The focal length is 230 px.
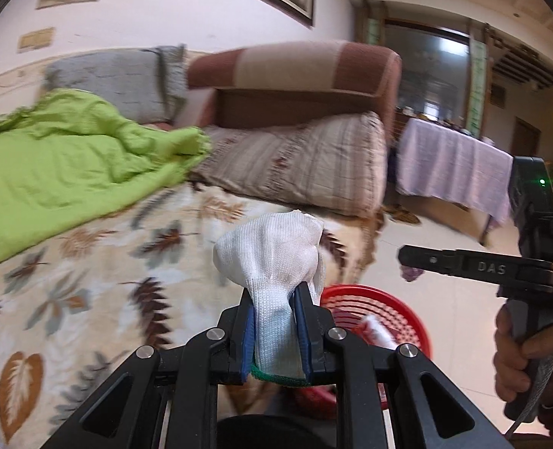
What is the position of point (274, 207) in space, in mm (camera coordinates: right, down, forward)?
(-4, -37, 521)

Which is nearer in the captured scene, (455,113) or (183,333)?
(183,333)

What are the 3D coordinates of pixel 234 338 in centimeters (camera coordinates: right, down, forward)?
(-1.5, 4.0, 7.4)

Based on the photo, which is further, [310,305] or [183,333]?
[183,333]

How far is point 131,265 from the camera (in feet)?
1.187

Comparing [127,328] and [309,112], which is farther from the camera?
[309,112]

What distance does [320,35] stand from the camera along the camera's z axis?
276.1 centimetres

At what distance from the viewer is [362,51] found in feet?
1.743

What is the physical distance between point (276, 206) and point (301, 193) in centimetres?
6.3

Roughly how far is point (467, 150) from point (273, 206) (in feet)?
5.864

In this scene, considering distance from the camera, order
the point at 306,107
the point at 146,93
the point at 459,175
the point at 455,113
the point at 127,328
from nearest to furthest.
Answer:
the point at 127,328, the point at 306,107, the point at 146,93, the point at 459,175, the point at 455,113

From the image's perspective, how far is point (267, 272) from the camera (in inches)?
4.25

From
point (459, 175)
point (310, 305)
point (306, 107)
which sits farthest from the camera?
point (459, 175)

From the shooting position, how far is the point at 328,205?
0.533m

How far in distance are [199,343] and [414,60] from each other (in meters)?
4.949

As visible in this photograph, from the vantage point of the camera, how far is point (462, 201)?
148.4 cm

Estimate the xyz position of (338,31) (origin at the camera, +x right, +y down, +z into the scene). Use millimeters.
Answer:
(1124, -3502, 3042)

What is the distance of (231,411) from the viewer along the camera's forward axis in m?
0.181

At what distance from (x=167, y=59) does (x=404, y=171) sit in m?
1.728

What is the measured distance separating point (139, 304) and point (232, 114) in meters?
0.668

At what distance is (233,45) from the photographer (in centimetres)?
168.2

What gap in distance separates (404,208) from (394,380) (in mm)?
2428

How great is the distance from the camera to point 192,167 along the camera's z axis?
2.108 ft
